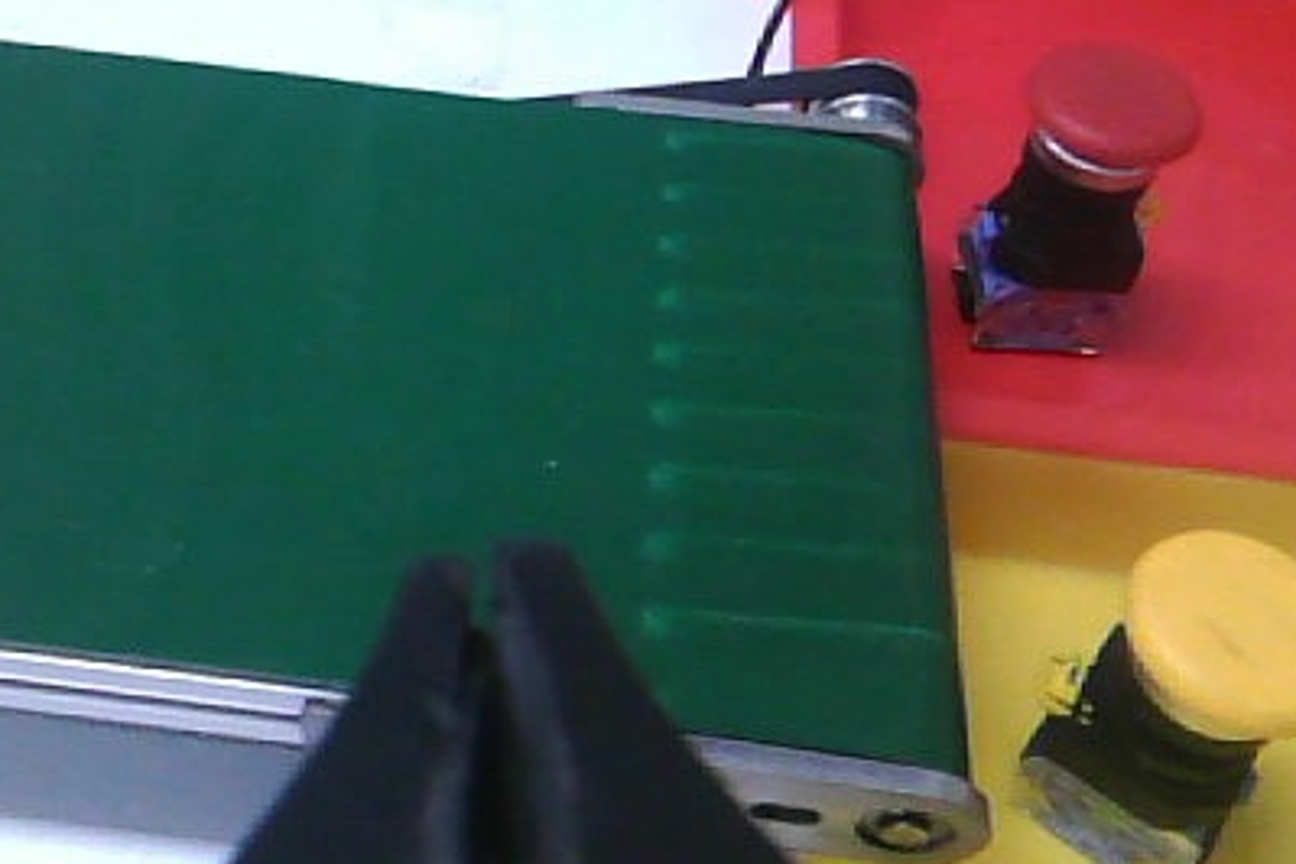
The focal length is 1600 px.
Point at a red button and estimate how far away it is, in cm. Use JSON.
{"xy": [1115, 108], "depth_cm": 35.8}
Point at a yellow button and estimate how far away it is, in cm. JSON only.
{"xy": [1239, 638], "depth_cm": 27.1}
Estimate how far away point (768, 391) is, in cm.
31.2
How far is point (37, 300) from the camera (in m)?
0.32
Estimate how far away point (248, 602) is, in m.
0.28
